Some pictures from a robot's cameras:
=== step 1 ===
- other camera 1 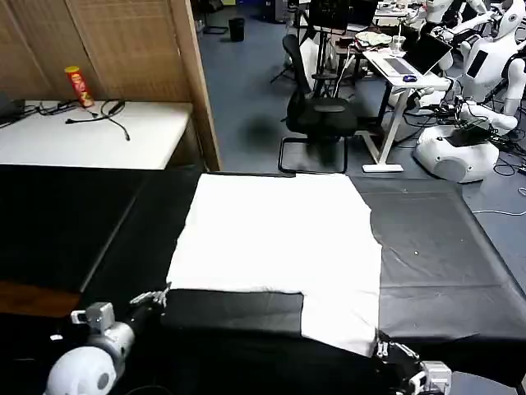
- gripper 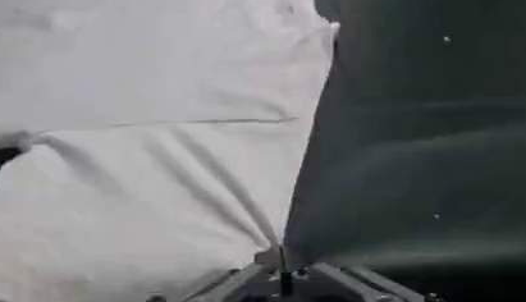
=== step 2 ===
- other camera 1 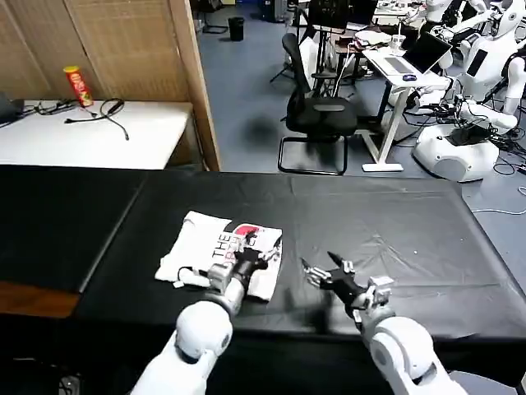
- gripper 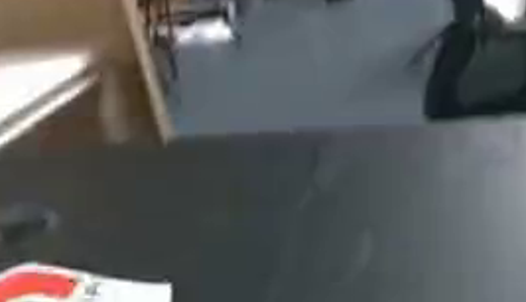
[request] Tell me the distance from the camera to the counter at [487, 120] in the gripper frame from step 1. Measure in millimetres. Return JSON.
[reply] {"value_mm": 313}
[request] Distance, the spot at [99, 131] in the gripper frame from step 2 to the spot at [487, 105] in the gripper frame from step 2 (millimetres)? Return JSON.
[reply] {"value_mm": 901}
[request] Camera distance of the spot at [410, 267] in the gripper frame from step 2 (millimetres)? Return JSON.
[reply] {"value_mm": 436}
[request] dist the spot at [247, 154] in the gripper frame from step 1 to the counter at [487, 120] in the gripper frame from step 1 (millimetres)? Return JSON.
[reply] {"value_mm": 184}
